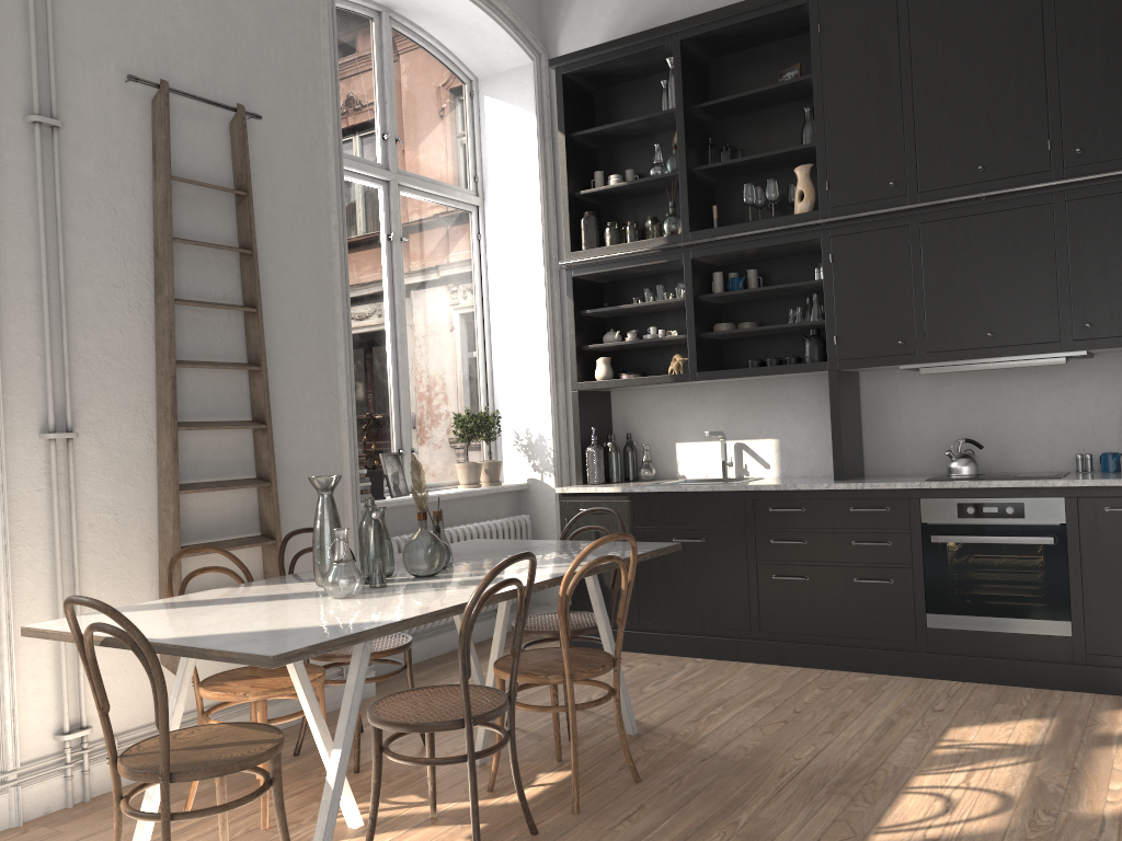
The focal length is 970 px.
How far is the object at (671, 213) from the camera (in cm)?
566.7
